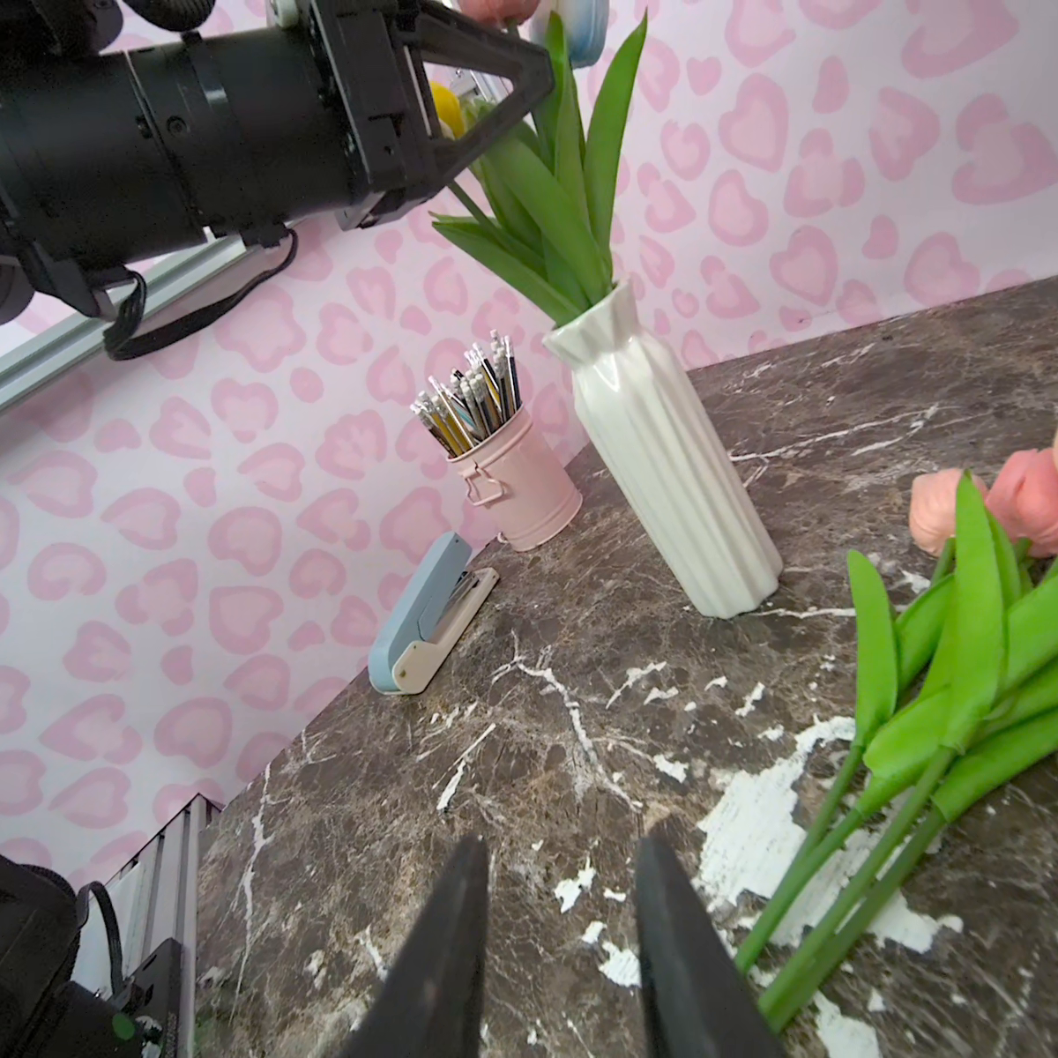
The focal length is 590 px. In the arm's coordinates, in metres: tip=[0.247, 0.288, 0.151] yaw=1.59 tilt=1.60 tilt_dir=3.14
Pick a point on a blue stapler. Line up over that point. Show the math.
Blue stapler: pixel (430, 613)
Where the gripper would land: below the picture
Offset right in the picture ~ -0.205 m
Offset up in the picture ~ 0.386 m
Picture right, in the arm's axes = (cos(yaw), sin(yaw)) = (cos(1.59), sin(1.59)) = (-0.019, 1.000)
Picture up, in the arm's axes = (-sin(yaw), cos(yaw)) = (-1.000, -0.019)
Move = offset right * picture right + offset up * picture up = -0.205 * (-0.019, 1.000) + 0.386 * (-1.000, -0.019) = (-0.382, -0.212) m
Goal = tip + move = (0.247, 0.288) + (-0.382, -0.212) = (-0.135, 0.076) m
Length of the move = sqrt((-0.382)**2 + (-0.212)**2) = 0.437 m
Lined up before moving (within 0.02 m)? 0.437 >= 0.02, so no
